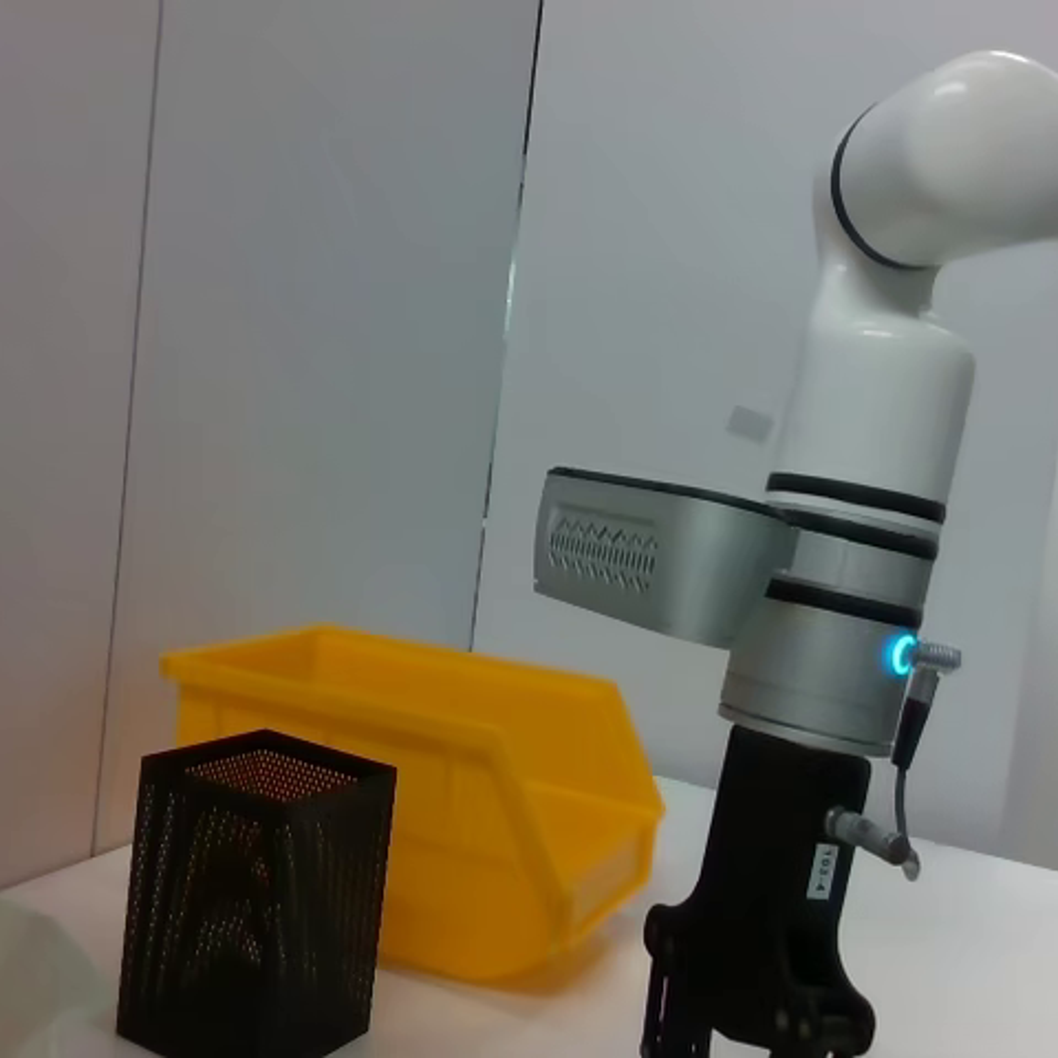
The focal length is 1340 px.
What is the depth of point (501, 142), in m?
0.99
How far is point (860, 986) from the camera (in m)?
0.65
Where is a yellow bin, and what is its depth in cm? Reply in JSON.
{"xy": [527, 810], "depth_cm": 57.1}
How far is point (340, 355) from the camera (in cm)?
84.2
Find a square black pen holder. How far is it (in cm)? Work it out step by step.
Position in the image: (258, 865)
Edges: (131, 885), (379, 911)
Size in pixels = √((379 − 131)² + (911 − 885)²) = 249 px
Real size ≈ 9.5 cm
Depth = focal length × real size ÷ size in pixels = 1340 × 9.5 ÷ 249 = 51.1 cm
